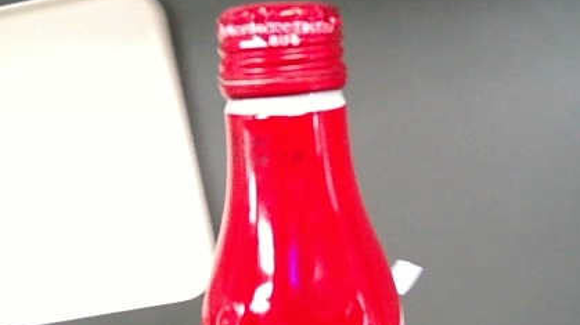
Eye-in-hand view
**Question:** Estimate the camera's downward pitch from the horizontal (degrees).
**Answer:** roughly 82°

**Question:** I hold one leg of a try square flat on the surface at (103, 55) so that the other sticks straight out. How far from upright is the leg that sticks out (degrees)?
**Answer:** roughly 1°

